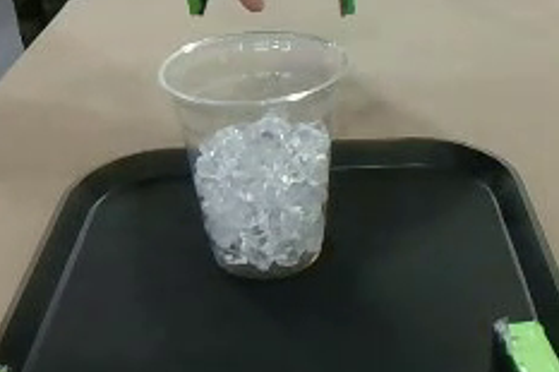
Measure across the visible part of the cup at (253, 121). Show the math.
Actual span ≈ 12.6 cm
Opposite edges: (253, 34), (253, 277)
Span in the image = 277 − 34 = 243 px
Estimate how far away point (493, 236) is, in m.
0.457
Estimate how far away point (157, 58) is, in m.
0.722
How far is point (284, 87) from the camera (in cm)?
43.3
